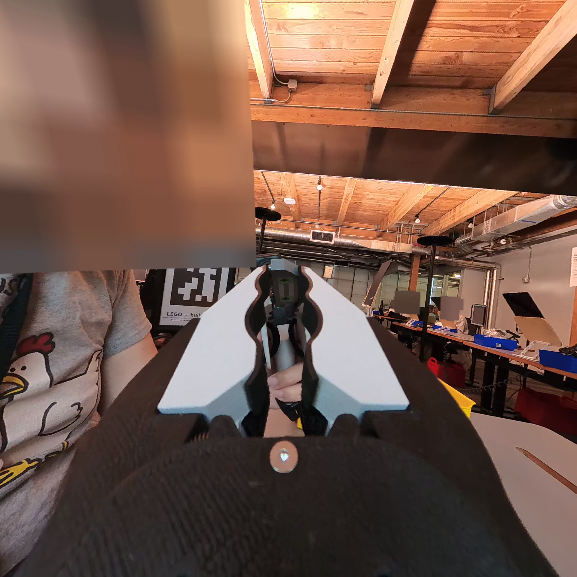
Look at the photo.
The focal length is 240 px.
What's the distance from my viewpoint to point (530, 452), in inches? That's 18.1 in.
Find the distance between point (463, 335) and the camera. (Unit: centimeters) Maybe 317.2 cm.
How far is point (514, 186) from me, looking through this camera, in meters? It's roughly 2.541 m from the lens.
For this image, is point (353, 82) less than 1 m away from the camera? no
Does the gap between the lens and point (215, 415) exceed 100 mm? no
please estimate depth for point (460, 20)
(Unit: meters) I'd estimate 2.058 m.
